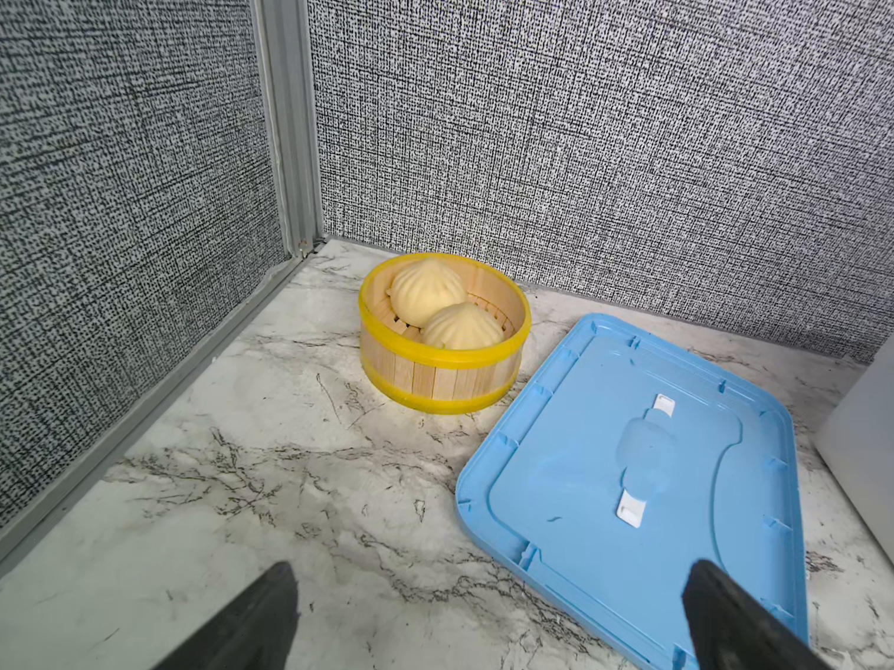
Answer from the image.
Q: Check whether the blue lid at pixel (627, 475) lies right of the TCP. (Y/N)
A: Y
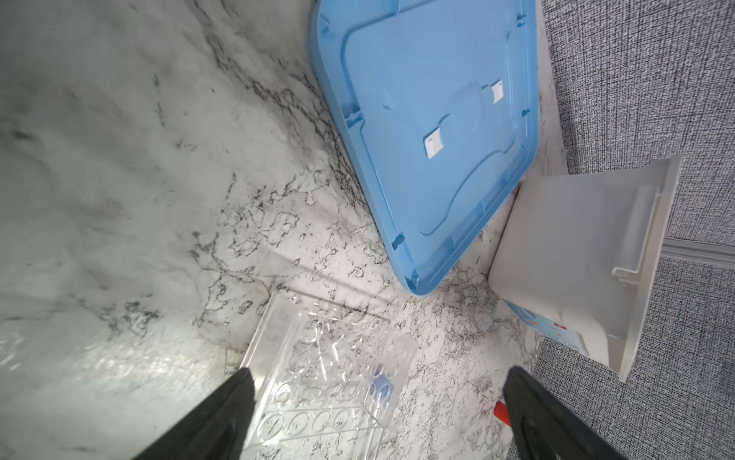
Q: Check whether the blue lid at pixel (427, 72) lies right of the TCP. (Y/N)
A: Y
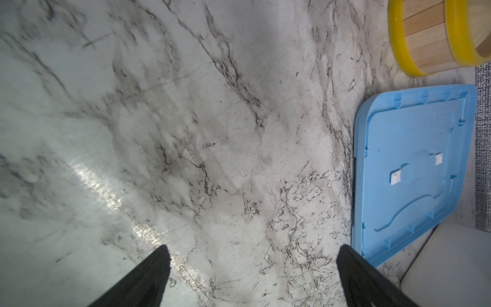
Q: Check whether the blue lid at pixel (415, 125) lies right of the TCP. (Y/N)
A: Y
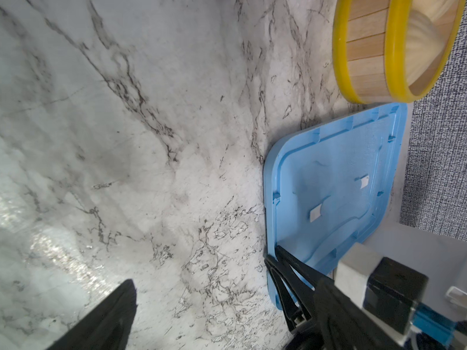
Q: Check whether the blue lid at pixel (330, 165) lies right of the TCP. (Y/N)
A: Y
